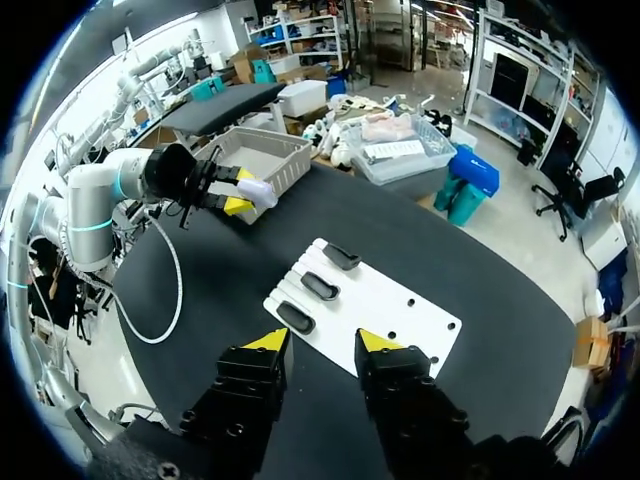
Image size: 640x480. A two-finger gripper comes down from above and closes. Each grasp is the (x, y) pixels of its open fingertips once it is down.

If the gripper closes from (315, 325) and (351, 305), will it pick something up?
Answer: No

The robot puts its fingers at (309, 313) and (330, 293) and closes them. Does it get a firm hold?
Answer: No

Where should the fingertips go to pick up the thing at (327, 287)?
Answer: [[312, 302], [330, 278]]

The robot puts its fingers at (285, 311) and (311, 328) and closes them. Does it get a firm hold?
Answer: No

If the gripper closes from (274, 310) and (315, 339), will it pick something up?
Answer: Yes

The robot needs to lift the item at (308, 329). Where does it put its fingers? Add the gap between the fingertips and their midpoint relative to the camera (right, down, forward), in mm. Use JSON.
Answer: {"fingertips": [[288, 332], [307, 307]], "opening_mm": 50, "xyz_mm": [-41, 106, 313]}

